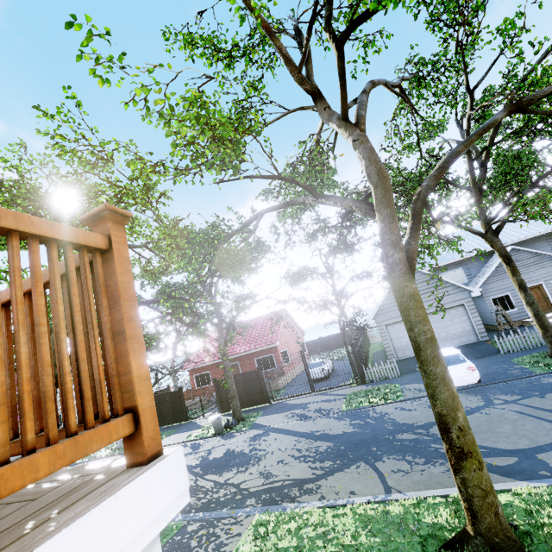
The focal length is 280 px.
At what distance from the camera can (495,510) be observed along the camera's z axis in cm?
455

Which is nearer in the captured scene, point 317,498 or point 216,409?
point 317,498

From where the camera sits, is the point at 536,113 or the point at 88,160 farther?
the point at 88,160

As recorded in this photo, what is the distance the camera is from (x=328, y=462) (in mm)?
9125

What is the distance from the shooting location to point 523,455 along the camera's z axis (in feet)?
22.1

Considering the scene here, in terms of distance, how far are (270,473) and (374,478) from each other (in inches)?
146

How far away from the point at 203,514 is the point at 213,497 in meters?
0.82

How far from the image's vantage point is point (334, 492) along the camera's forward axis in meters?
7.49

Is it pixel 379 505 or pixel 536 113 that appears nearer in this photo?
pixel 536 113

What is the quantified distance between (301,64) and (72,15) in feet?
17.2

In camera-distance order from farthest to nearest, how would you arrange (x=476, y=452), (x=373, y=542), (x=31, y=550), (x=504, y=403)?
(x=504, y=403) > (x=373, y=542) > (x=476, y=452) > (x=31, y=550)

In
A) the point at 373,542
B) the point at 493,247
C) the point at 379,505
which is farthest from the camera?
the point at 493,247

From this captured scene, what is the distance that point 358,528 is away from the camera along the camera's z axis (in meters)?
5.91

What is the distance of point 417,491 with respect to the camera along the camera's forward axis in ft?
21.7

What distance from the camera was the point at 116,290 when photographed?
1.18 meters

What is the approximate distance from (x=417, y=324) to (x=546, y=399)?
817cm

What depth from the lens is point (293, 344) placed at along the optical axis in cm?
2997

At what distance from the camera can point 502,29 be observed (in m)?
8.78

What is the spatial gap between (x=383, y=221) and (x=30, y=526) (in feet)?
19.0

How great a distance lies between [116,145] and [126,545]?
21.7ft

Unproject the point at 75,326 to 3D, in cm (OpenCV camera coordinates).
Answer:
(-73, 18, 100)

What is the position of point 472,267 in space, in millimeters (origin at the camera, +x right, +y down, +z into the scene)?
(17440, -728, 24531)

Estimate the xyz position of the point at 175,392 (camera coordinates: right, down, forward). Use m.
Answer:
(-7.96, 9.19, 21.88)
